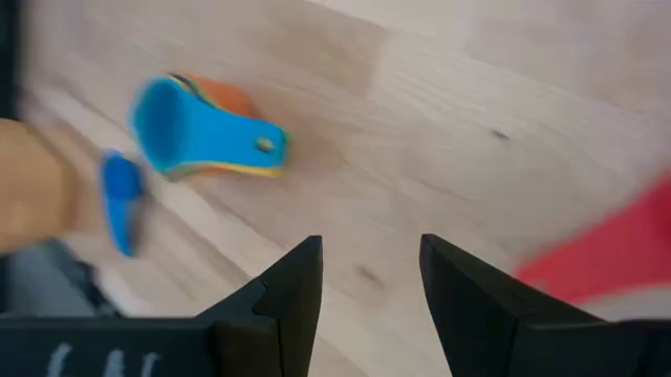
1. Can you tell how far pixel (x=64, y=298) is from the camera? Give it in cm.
52.5 cm
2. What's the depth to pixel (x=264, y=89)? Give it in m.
0.280 m
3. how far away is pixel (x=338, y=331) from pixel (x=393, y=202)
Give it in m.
0.116 m
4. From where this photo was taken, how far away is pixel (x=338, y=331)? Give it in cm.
27.0 cm
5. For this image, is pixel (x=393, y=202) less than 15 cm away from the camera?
No
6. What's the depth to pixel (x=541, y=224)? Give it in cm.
19.1 cm
